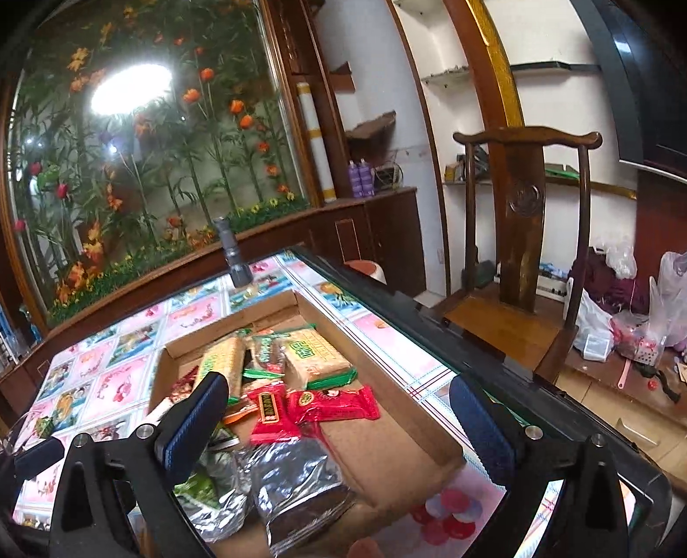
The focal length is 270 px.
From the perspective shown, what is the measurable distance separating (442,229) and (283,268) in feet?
3.031

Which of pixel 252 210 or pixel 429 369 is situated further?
pixel 252 210

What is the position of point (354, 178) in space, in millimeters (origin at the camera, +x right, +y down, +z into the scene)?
(64, -576, 1460)

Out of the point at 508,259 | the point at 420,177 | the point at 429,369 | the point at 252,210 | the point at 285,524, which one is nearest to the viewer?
the point at 285,524

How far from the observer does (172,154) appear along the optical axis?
1.064 m

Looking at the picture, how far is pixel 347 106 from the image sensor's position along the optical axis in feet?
5.287

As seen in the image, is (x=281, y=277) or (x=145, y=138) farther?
(x=145, y=138)

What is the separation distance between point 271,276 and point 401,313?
13.02 inches

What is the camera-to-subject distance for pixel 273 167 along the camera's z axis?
1388 mm

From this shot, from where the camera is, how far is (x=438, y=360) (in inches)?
9.41

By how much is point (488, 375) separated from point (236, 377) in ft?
0.729

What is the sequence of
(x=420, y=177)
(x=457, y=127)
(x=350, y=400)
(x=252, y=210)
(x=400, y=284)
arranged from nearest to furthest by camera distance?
(x=350, y=400)
(x=457, y=127)
(x=252, y=210)
(x=420, y=177)
(x=400, y=284)

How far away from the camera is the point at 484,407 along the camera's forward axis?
0.075m

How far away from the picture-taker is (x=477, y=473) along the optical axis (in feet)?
0.409

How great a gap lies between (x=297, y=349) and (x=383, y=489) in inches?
6.13

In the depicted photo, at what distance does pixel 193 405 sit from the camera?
0.074 m

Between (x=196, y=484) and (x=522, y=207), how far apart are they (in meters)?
0.826

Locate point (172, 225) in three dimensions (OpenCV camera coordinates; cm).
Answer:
(-88.3, -29.2, 116.9)

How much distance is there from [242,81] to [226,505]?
1687mm

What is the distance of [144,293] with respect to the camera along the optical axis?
106.5cm

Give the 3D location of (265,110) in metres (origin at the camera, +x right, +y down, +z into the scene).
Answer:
(-0.433, -0.961, 1.257)

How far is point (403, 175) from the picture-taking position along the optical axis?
1.638 metres

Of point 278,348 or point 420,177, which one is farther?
point 420,177
